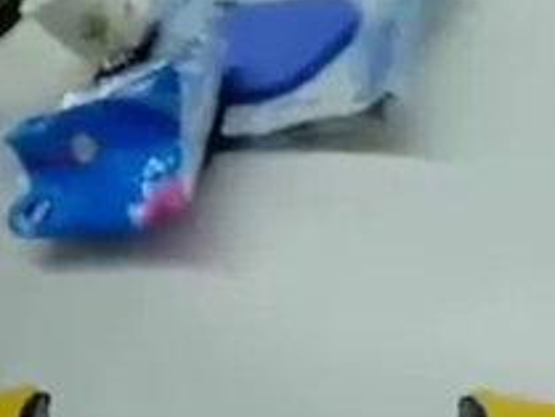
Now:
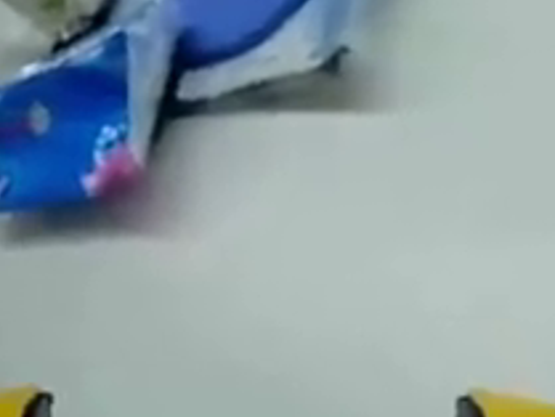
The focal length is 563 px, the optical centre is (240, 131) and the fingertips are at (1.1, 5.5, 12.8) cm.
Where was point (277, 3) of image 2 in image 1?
[320, 45]
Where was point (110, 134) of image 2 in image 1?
[157, 166]
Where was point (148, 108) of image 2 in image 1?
[198, 143]
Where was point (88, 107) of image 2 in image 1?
[132, 138]
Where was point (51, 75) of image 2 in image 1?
[97, 106]
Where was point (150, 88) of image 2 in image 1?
[200, 124]
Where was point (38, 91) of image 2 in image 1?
[82, 121]
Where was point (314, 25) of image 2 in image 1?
[358, 69]
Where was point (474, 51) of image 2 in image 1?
[510, 98]
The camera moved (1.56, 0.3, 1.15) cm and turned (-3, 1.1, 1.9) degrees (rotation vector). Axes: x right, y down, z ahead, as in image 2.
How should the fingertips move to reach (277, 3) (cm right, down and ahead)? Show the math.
Same point in image 1: (320, 45)
Lens distortion: small
With the camera's turn undone = (320, 45) rotated by (3, -1.1, -1.9) degrees = (306, 12)
Shift in x = 306 − 277 = 29 px
Pixels from centre = 306 − 240 = 66 px
Depth = (focal length × move right − pixels from centre × move ahead) ÷ shift = (563 × 1.56 − 66 × 1.15) ÷ 29 = (878.28 − 75.9) ÷ 29 = 802.38 ÷ 29 = 27.7 cm
Right of the camera = (x − centre x) × depth ÷ focal length = (277 − 240) × 27.7 ÷ 563 = 1.8 cm
Down from the camera = (y − centre y) × depth ÷ focal length = (3 − 131) × 27.7 ÷ 563 = -6.3 cm
Offset = (right, down, depth) − fingertips = (1.8, -6.3, 27.7) − (1.1, 5.5, 12.8) = (0.7, -11.8, 14.9) cm
Is that point where the fingertips would close? no
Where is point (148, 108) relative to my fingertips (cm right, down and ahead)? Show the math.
Same point in image 1: (198, 143)
Lens distortion: small
With the camera's turn undone = (198, 143) rotated by (3, -1.1, -1.9) degrees = (187, 115)
Shift in x = 187 − 148 = 39 px
Pixels from centre = 187 − 240 = -53 px
Depth = (focal length × move right − pixels from centre × move ahead) ÷ shift = (563 × 1.56 − (-53) × 1.15) ÷ 39 = (878.28 − (-60.95)) ÷ 39 = 939.23 ÷ 39 = 24.1 cm
Right of the camera = (x − centre x) × depth ÷ focal length = (148 − 240) × 24.1 ÷ 563 = -3.9 cm
Down from the camera = (y − centre y) × depth ÷ focal length = (108 − 131) × 24.1 ÷ 563 = -1.0 cm
Offset = (right, down, depth) − fingertips = (-3.9, -1.0, 24.1) − (1.1, 5.5, 12.8) = (-5.0, -6.5, 11.3) cm
Is that point where the fingertips would close? no
